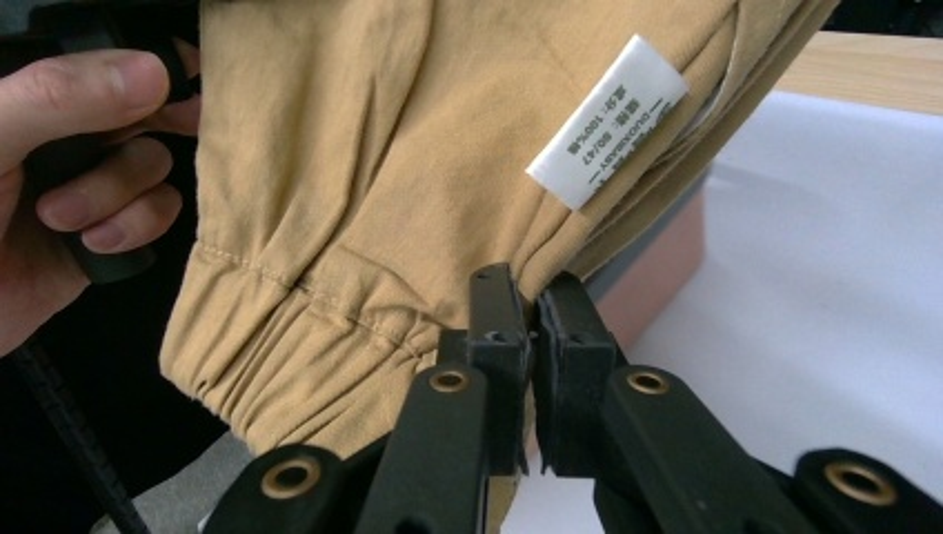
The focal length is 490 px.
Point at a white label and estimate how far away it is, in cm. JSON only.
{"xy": [606, 121], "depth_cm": 8.5}
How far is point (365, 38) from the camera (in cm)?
11.9
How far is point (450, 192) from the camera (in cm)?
10.2
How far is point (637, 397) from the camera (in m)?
0.066
